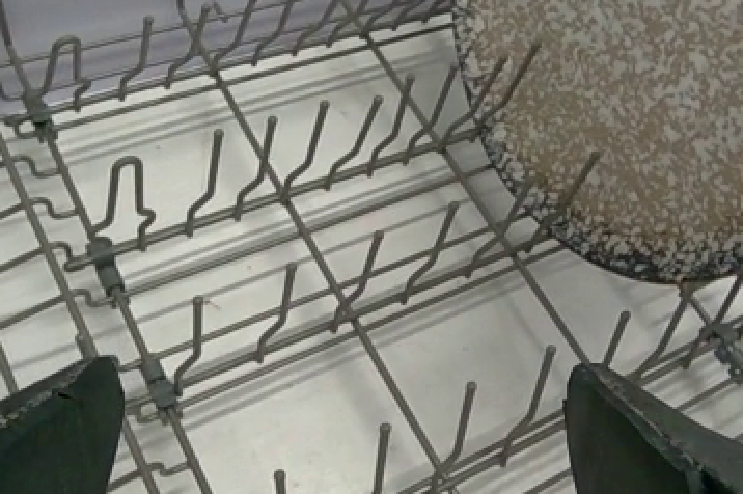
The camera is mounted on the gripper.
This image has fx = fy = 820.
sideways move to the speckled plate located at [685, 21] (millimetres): right 155
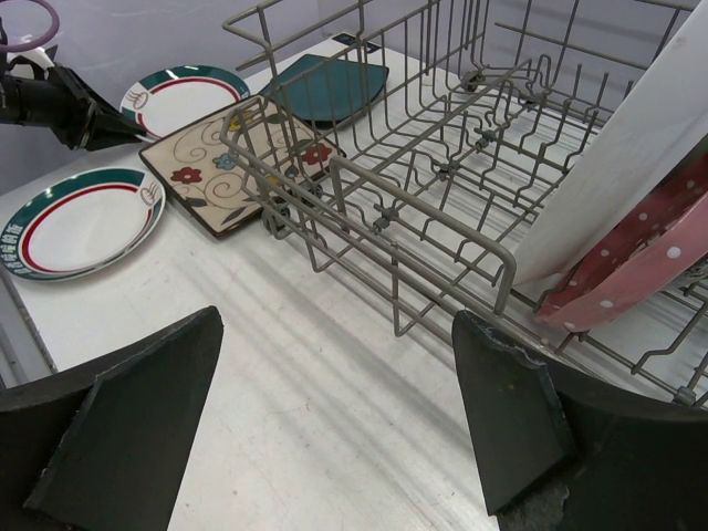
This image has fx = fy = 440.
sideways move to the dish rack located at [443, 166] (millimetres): right 113
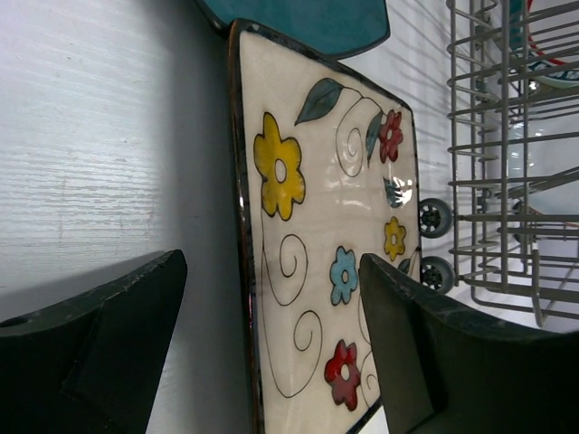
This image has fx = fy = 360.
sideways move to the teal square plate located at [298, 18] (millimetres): right 13
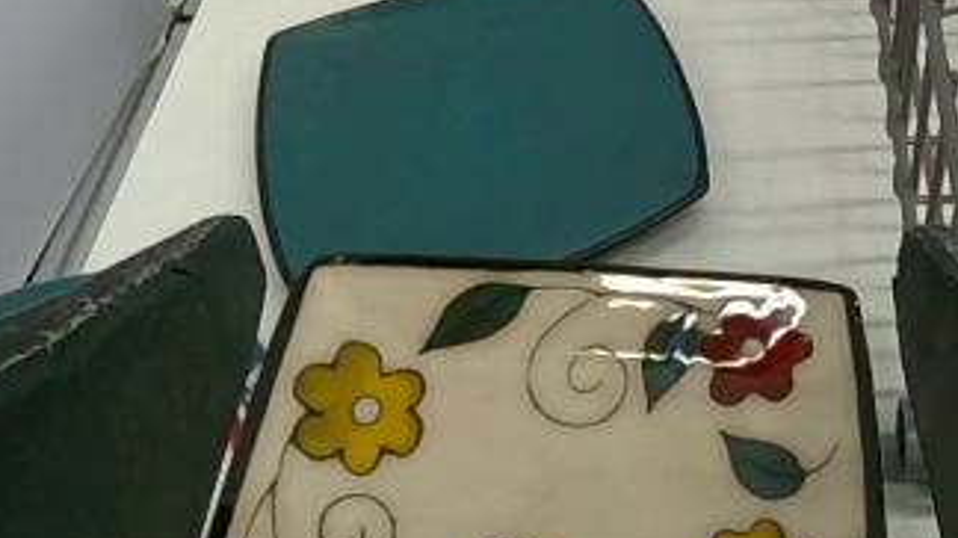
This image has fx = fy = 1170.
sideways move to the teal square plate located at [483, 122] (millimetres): left 53
